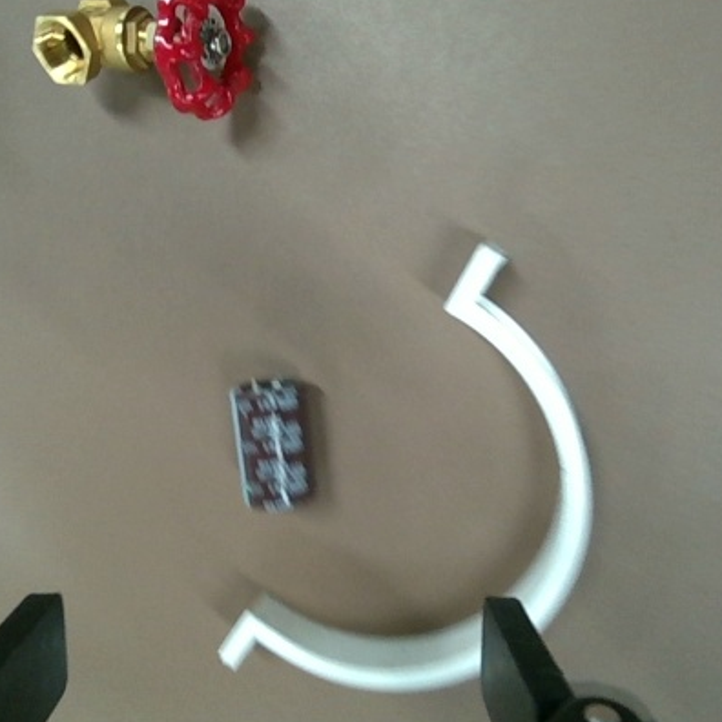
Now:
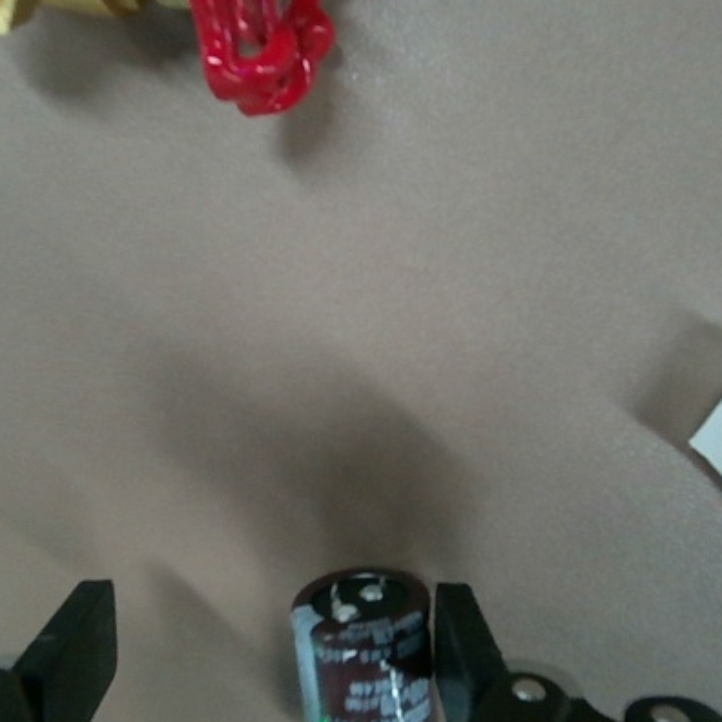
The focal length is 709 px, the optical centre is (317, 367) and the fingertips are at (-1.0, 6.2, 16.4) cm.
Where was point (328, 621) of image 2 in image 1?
[247, 393]
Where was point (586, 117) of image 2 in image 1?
[391, 114]
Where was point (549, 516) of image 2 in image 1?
[375, 341]
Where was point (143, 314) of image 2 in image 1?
[160, 233]
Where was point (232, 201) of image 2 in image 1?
[206, 168]
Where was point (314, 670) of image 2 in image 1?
[237, 418]
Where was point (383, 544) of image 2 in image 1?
[284, 358]
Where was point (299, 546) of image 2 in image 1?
[240, 361]
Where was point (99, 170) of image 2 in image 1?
[138, 153]
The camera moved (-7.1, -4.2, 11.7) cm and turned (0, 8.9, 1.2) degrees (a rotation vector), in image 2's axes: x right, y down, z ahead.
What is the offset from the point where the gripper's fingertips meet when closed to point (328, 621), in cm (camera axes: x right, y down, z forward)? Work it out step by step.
In image 1: (247, 393)
Lens distortion: small
Corrected for the turn = (247, 393) rotated by (0, -8.9, -1.2) degrees = (134, 396)
Disparity in y = 396 − 621 = -225 px
Pixels from centre = 396 − 367 = 29 px
Depth = (focal length × move down − pixels from centre × move ahead) / disparity = (709 × (-4.2) − 29 × 11.7) / (-225) = (-2977.8 − 339.3) / (-225) = -3317.1 / (-225) = 14.7 cm
Right of the camera = (x − centre x) × depth / focal length = (328 − 317) × 14.7 / 709 = 0.2 cm
Down from the camera = (y − centre y) × depth / focal length = (621 − 367) × 14.7 / 709 = 5.3 cm
Offset = (right, down, depth) − fingertips = (0.2, 5.3, 14.7) − (-1.0, 6.2, 16.4) = (1.2, -0.9, -1.7) cm
Between the fingers? maybe
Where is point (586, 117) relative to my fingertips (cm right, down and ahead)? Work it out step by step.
In image 1: (391, 114)
Lens distortion: small
Corrected for the turn = (391, 114) rotated by (0, -8.9, -1.2) degrees = (275, 115)
Disparity in x = 275 − 586 = -311 px
Pixels from centre = 275 − 317 = -42 px
Depth = (focal length × move right − pixels from centre × move ahead) / disparity = (709 × (-7.1) − (-42) × 11.7) / (-311) = (-5033.9 − (-491.4)) / (-311) = -4542.5 / (-311) = 14.6 cm
Right of the camera = (x − centre x) × depth / focal length = (586 − 317) × 14.6 / 709 = 5.5 cm
Down from the camera = (y − centre y) × depth / focal length = (117 − 367) × 14.6 / 709 = -5.1 cm
Offset = (right, down, depth) − fingertips = (5.5, -5.1, 14.6) − (-1.0, 6.2, 16.4) = (6.5, -11.3, -1.8) cm
Between the fingers? no
